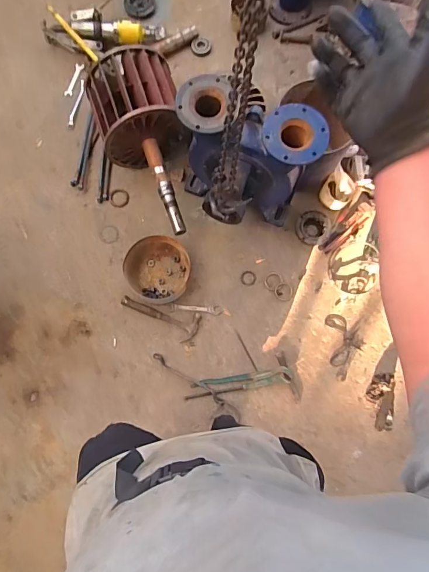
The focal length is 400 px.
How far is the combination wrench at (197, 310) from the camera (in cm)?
155.9
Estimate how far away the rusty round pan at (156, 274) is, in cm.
155.5
